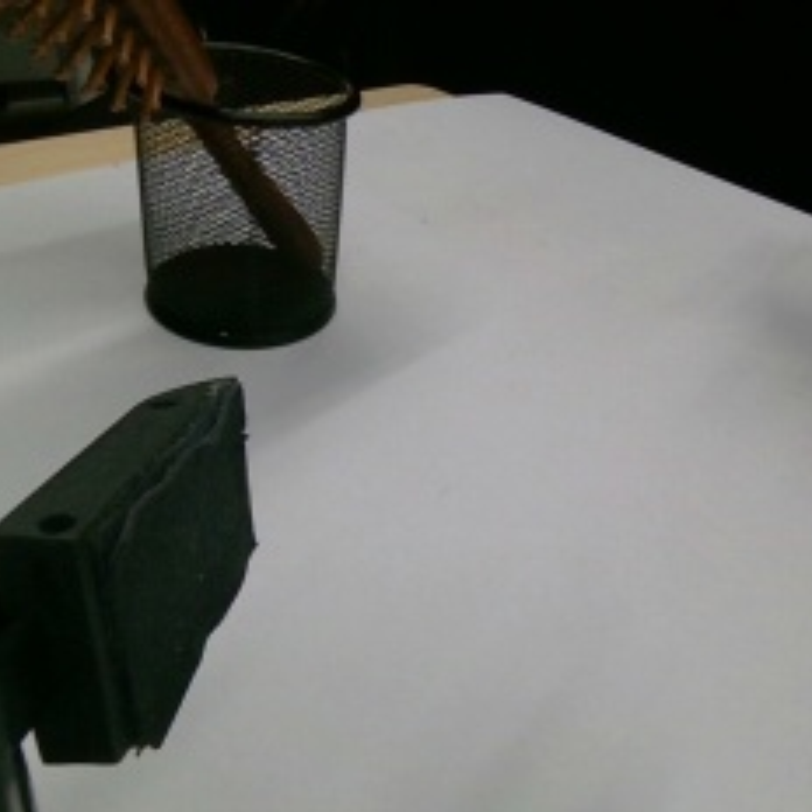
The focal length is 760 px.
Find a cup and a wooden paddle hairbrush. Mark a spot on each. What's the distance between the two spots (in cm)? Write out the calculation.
Cup: pixel (246, 152), depth ≈ 26.7 cm
Wooden paddle hairbrush: pixel (127, 43), depth ≈ 22.1 cm
Gap in the image plane ≈ 2.6 cm
Depth gap = 26.7 - 22.1 = 4.6 cm
Total distance = √(gap in the image plane² + depth gap²) = √(2.6² + 4.6²) = 5.3 cm
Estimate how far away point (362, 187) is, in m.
0.474
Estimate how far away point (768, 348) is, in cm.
40.9
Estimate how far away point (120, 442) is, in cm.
8.3
